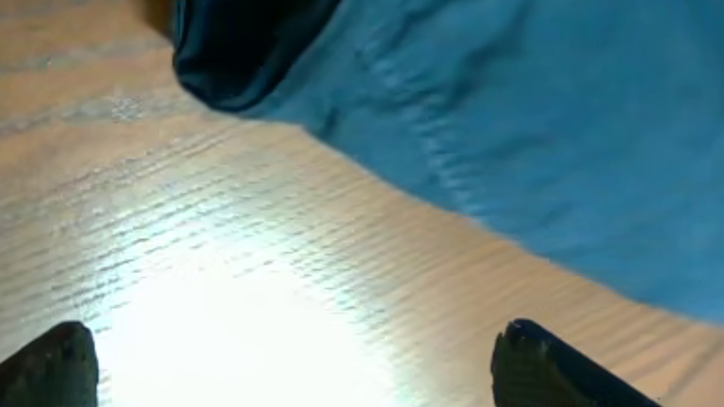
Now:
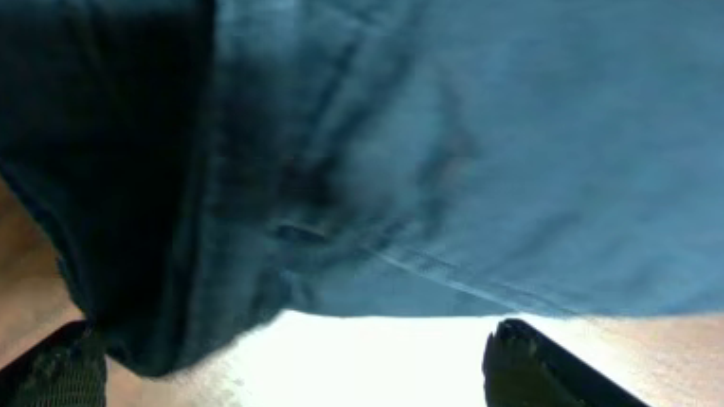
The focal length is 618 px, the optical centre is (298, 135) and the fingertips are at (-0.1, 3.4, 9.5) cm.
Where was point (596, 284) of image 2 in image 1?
[517, 207]
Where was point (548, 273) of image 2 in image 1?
[496, 180]
